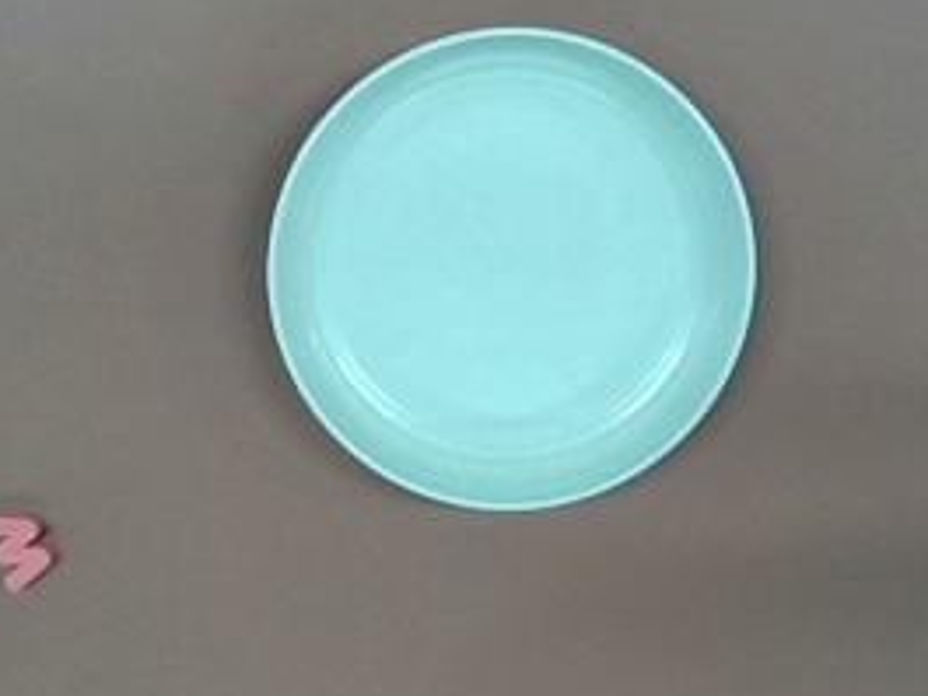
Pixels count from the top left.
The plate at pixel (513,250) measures 0.20 m across.
